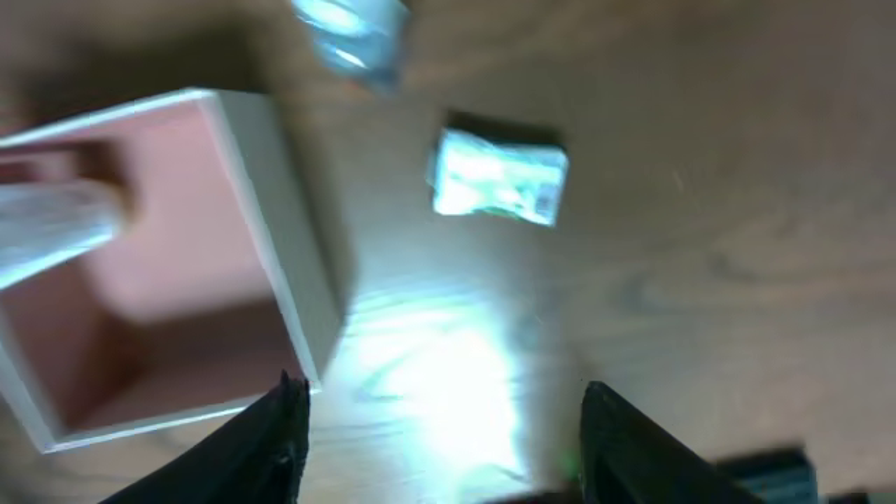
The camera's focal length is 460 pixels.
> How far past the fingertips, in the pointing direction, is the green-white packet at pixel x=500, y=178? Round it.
~23 centimeters.
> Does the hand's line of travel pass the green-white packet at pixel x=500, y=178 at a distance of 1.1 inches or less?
No.
